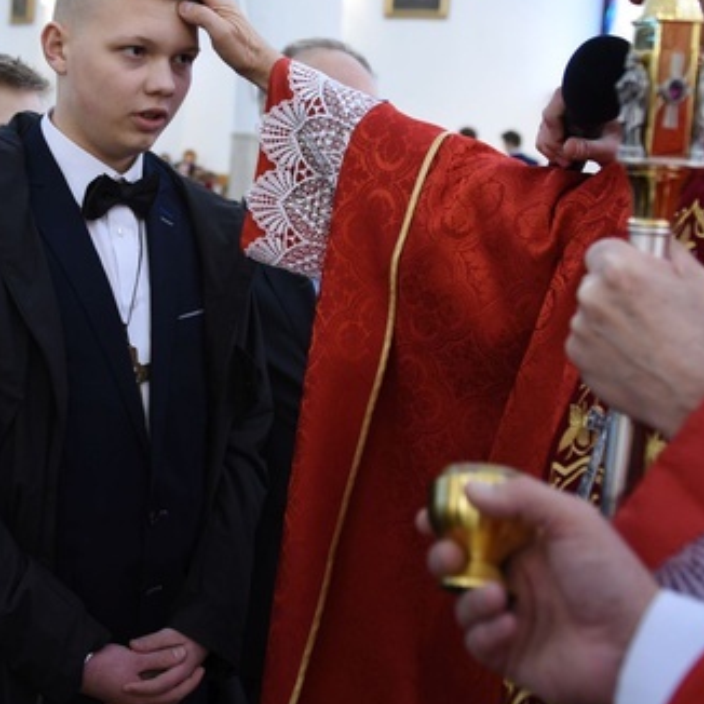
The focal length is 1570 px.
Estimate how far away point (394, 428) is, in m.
1.606
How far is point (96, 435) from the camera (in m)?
1.721
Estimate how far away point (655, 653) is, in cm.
105.7
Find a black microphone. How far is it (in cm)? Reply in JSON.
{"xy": [592, 85], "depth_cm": 137.7}
